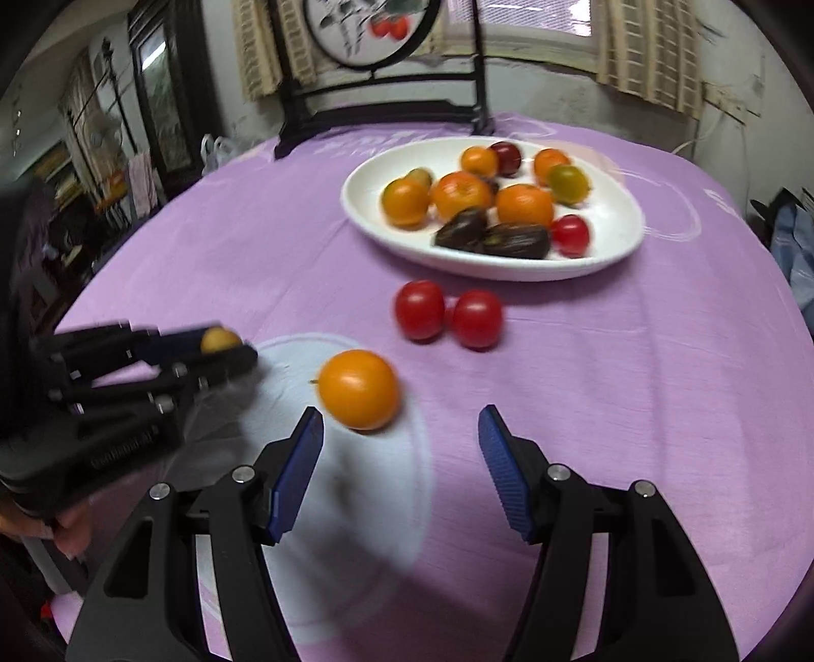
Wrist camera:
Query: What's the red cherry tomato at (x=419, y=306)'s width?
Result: Somewhere near 26 millimeters.
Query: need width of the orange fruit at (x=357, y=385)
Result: I'd estimate 38 millimeters.
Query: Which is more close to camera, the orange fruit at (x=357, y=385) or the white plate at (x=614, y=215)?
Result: That's the orange fruit.
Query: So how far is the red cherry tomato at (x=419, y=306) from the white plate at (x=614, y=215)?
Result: Best guess: 207 millimeters.
